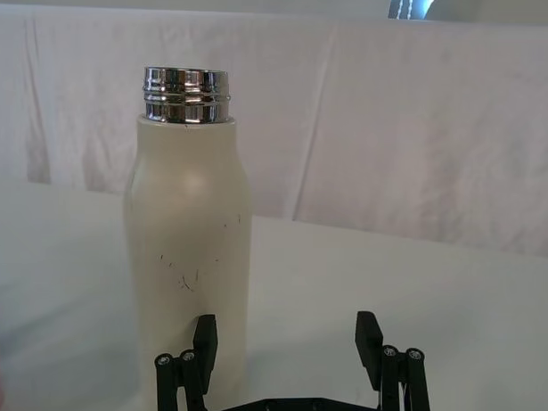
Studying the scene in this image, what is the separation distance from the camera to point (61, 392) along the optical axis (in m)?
0.25

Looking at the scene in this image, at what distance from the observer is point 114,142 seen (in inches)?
26.61

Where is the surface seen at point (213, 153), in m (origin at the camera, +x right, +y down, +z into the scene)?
(-0.023, -0.020, 0.134)

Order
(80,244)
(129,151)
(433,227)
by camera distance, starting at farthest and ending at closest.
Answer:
(129,151) > (433,227) > (80,244)

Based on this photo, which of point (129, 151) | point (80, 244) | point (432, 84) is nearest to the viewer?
point (80, 244)

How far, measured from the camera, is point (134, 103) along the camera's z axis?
25.26 inches

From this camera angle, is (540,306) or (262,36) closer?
(540,306)

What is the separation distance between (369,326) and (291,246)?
341 millimetres

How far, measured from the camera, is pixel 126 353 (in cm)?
29.2

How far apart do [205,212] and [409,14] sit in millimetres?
720

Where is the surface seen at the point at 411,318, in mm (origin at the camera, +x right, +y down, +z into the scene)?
(140, 116, 356)

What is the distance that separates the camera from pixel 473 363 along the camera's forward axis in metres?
0.30

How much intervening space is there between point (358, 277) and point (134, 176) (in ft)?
1.13

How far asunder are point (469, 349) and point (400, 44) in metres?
0.42

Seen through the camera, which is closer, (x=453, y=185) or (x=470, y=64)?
(x=470, y=64)

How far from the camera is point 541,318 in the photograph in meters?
0.37

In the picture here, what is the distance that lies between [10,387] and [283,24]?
548 mm

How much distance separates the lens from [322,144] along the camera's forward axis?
1.927 feet

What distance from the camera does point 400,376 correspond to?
14.0 centimetres

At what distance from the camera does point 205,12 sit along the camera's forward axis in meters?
0.57

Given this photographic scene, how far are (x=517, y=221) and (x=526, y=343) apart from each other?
0.936 feet

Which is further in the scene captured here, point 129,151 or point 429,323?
point 129,151

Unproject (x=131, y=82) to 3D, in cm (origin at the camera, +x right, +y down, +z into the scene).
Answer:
(-25.7, -22.1, 63.1)
